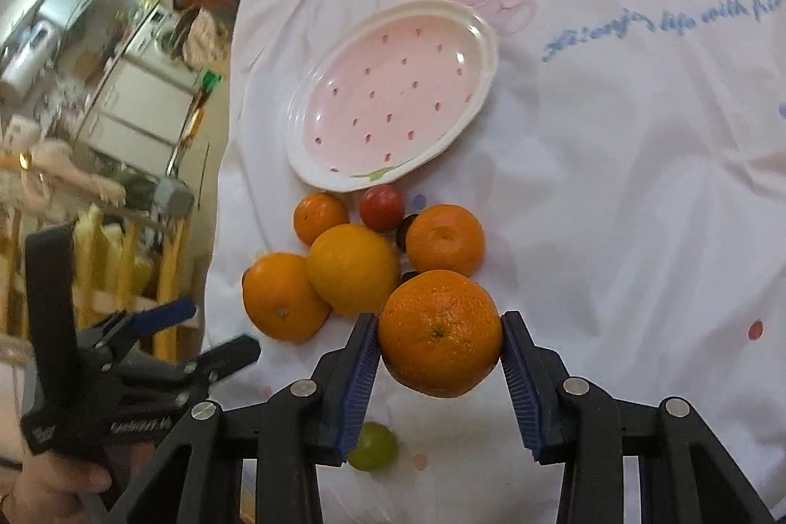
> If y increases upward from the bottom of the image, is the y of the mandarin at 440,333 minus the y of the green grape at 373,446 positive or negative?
Positive
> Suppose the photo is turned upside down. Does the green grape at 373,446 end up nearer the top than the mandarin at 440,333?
Yes
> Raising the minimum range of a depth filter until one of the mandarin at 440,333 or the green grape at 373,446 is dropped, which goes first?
The mandarin
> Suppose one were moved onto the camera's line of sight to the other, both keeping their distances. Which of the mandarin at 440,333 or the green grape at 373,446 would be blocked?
The green grape
